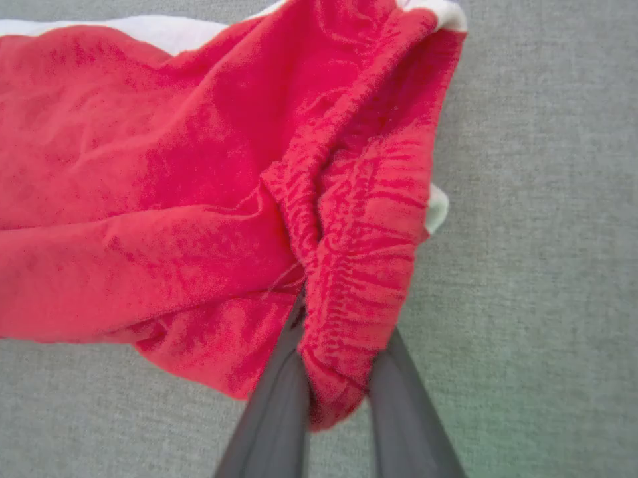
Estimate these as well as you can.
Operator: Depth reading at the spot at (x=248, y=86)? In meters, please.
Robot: 0.13 m
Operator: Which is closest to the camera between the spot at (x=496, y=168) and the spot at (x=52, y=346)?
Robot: the spot at (x=496, y=168)
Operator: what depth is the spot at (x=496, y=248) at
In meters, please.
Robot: 0.11 m
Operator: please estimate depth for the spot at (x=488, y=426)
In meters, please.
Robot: 0.10 m
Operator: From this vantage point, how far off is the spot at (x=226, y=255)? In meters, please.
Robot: 0.12 m
